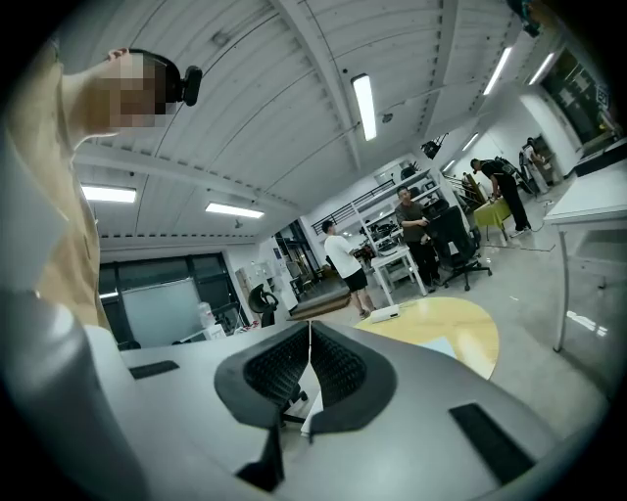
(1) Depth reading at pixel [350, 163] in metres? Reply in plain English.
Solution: Maybe 3.39 m.
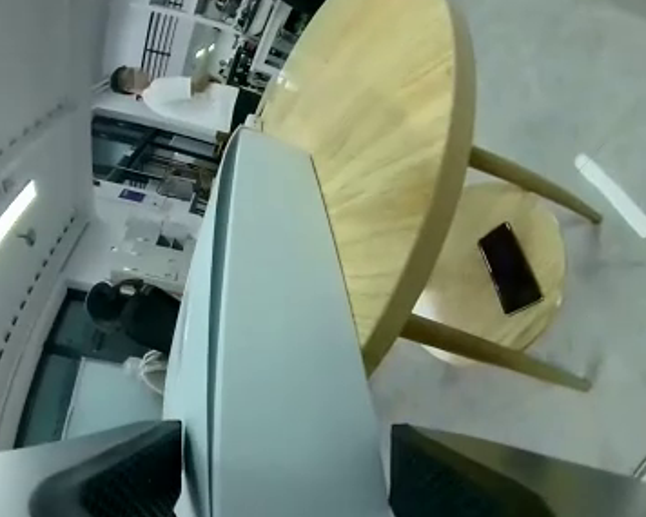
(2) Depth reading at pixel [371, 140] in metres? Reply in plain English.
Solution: Maybe 0.15 m.
